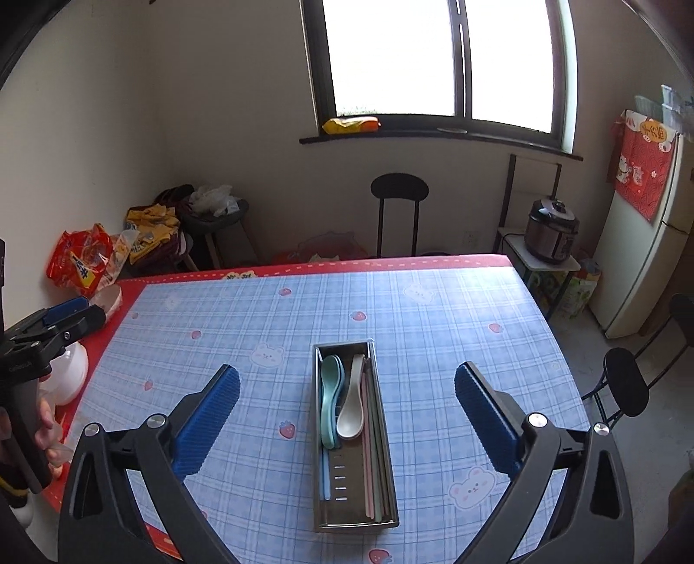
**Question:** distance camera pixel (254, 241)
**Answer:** Maybe 137.5 cm.

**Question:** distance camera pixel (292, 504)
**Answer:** Maybe 26.6 cm.

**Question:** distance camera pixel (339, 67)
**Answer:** Maybe 94.0 cm.

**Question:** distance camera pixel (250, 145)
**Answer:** Maybe 109.1 cm.

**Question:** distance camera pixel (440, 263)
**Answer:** Maybe 61.1 cm.

